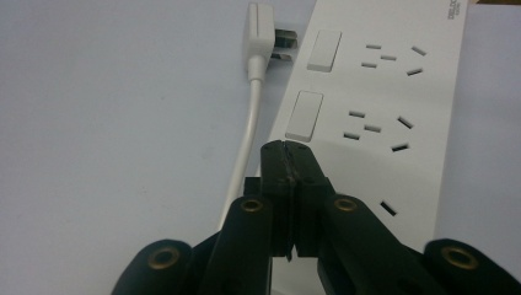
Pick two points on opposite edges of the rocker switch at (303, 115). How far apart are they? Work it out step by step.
Real size ≈ 1.4 cm
Opposite edges: (292, 112), (316, 119)
Apparent size = √((316 - 292)² + (119 - 112)²) = 25 px
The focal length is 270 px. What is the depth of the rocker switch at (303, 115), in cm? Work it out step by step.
Distance from the camera = focal length × real size / apparent size = 270 × 1.4 / 25 = 15.1 cm
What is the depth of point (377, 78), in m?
0.145
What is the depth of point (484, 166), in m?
0.140
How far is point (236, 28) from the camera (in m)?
0.215
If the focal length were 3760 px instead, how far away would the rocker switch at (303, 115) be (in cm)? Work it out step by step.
Distance from the camera = focal length × real size / apparent size = 3760 × 1.4 / 25 = 210.6 cm
